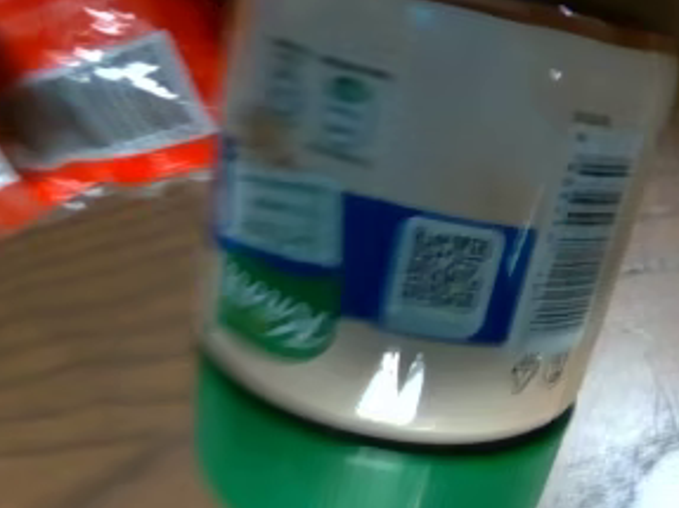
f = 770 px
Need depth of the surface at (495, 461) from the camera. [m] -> 0.111 m
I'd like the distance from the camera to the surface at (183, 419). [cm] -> 19.6 cm
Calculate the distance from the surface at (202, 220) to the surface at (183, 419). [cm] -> 5.3 cm
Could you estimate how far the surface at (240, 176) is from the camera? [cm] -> 10.8 cm
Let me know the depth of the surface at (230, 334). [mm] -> 114 mm
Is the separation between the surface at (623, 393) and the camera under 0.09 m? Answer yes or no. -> No
